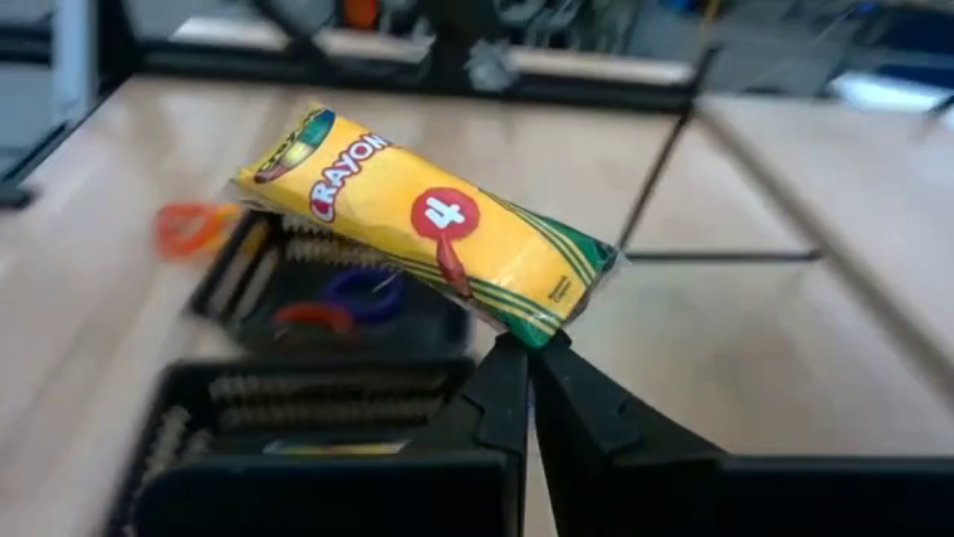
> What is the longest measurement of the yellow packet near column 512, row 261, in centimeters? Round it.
Approximately 8 centimeters
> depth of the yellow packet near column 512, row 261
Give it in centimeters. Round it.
Approximately 10 centimeters
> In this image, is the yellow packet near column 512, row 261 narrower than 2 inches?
Yes
